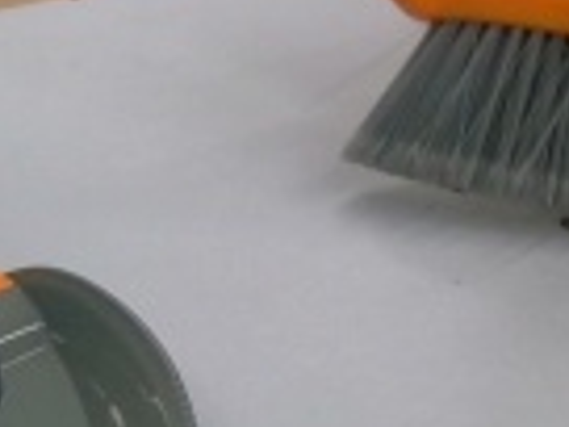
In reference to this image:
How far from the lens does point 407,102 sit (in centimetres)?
33.2

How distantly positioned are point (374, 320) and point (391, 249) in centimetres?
4.3

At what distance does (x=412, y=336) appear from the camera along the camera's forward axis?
284mm

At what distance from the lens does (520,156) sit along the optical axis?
0.325 metres

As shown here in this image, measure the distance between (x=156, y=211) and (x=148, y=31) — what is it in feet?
0.553

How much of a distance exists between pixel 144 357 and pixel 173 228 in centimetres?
10.6

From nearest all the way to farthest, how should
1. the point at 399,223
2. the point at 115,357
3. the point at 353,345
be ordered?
the point at 115,357
the point at 353,345
the point at 399,223

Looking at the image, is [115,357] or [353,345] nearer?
[115,357]

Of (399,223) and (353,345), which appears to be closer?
(353,345)

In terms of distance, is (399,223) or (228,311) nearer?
(228,311)

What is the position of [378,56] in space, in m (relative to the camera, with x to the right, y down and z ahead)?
(0.050, -0.082, 0.474)

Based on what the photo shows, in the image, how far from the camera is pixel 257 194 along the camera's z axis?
0.347 meters

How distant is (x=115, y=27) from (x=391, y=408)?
11.14 inches

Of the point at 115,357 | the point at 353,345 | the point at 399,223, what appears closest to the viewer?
the point at 115,357

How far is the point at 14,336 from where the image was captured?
261 mm

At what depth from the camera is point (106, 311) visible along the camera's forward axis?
0.239 meters

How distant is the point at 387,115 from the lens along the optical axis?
0.335 m

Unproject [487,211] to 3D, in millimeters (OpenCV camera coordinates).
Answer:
(80, -1, 352)

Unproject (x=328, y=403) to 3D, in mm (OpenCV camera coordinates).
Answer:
(13, 54, 256)

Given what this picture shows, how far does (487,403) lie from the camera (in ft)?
0.858

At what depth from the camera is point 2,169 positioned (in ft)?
1.126

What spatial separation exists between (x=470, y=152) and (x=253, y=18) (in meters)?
0.210

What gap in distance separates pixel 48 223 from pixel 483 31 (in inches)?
6.71
